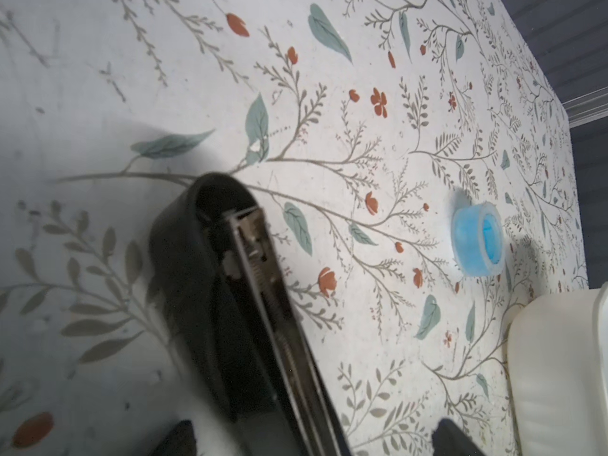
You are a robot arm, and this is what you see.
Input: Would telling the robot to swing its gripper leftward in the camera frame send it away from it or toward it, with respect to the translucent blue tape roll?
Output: away from it
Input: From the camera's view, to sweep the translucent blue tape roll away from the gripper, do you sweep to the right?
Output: yes
